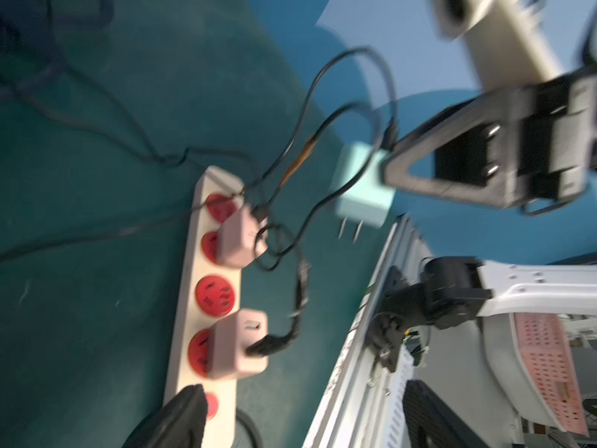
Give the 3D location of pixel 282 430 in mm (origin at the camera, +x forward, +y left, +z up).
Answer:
(237, 16, -189)

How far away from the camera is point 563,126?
0.138m

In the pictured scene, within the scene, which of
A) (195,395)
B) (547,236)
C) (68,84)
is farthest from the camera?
(547,236)

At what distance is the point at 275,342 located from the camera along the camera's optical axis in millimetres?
155

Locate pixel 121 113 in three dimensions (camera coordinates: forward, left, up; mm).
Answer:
(266, 177, 103)

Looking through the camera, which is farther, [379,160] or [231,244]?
[231,244]

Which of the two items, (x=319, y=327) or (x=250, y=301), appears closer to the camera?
(x=250, y=301)

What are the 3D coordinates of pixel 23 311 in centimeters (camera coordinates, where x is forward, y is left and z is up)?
(16.6, 17.8, -5.3)

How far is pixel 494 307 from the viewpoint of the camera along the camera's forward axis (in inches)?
12.67

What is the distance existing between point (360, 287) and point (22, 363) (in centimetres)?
37.2

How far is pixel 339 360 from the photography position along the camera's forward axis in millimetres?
317

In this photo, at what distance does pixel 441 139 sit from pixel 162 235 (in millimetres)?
242

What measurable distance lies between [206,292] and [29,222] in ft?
0.428

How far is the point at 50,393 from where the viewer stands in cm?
15.8

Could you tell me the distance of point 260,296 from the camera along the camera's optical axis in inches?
11.09

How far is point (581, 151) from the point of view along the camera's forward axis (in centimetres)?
14.0

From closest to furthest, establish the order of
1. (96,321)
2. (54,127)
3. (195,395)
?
(195,395)
(96,321)
(54,127)

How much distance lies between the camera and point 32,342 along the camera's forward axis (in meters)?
0.163

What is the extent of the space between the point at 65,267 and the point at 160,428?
0.184 metres

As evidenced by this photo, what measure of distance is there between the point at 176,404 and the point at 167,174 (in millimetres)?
240

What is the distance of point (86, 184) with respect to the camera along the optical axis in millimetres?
220

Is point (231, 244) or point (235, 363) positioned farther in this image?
point (231, 244)

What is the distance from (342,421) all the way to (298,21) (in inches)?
26.41
